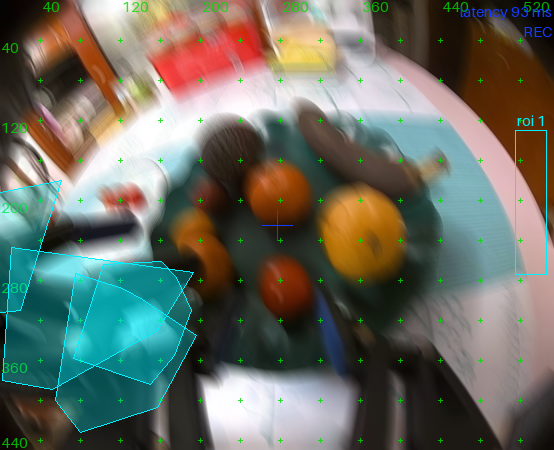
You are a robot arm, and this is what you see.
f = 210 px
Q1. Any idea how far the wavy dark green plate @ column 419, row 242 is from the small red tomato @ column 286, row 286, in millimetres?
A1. about 94 mm

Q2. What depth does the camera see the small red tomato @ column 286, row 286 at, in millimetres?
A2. about 118 mm

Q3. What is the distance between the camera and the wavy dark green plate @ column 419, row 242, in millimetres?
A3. about 120 mm

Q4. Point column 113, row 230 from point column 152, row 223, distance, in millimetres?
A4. about 55 mm

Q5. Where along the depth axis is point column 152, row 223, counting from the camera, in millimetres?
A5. about 173 mm

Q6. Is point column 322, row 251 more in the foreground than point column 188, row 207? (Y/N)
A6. Y

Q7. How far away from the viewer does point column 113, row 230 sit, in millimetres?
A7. about 119 mm

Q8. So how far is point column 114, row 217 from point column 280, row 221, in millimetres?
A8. about 123 mm

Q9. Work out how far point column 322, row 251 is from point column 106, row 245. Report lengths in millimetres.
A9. about 279 mm

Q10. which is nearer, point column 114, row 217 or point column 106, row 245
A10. point column 114, row 217

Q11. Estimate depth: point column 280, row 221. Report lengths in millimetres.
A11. about 145 mm

